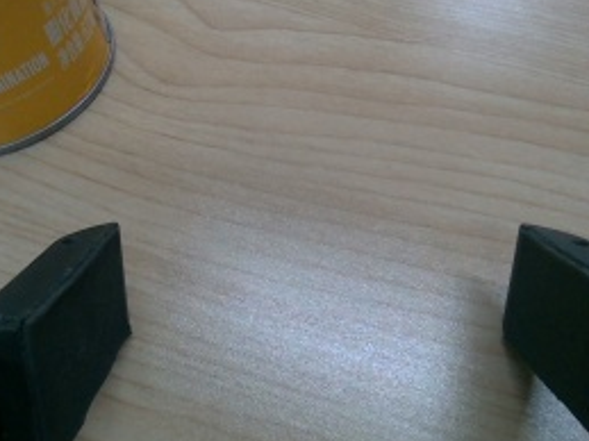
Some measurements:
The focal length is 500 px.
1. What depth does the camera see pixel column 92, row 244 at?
around 7.6 centimetres
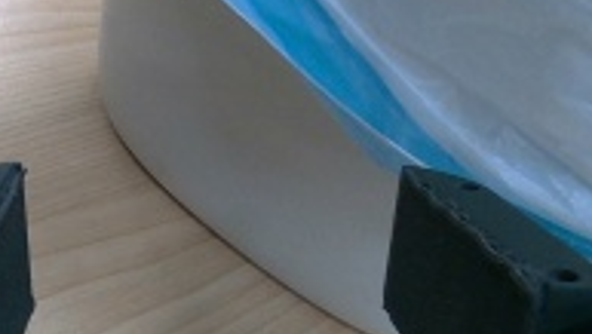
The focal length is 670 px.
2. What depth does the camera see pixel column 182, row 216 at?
around 21.0 centimetres
